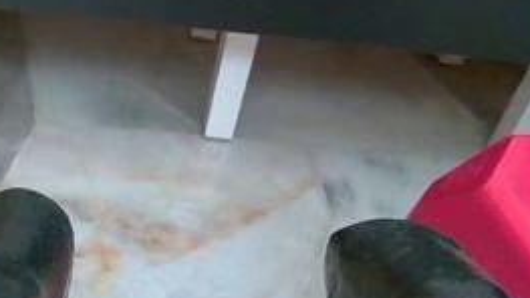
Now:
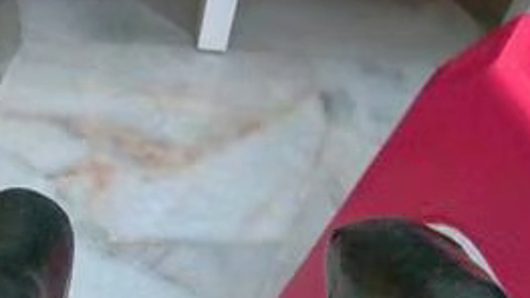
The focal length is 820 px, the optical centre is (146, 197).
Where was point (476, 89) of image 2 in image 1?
[470, 206]
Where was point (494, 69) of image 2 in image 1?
[487, 187]
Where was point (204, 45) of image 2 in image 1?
[211, 133]
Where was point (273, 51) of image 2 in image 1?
[277, 141]
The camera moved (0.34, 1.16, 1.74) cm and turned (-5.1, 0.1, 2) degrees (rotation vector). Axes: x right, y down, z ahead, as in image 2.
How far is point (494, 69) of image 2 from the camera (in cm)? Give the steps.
Same point in image 1: (487, 187)
Lens distortion: small
With the camera's turn undone = (487, 187) rotated by (5.1, -0.1, -2) degrees = (485, 102)
Parallax in y = 102 - 69 = 33 px
Pixels from centre = 102 - 197 = -95 px
Depth = (focal length · move down - pixels from centre · move ahead) / parallax = (820 · 1.16 - (-95) · 1.74) / 33 = (951.2 - (-165.3)) / 33 = 1116.5 / 33 = 33.8 cm
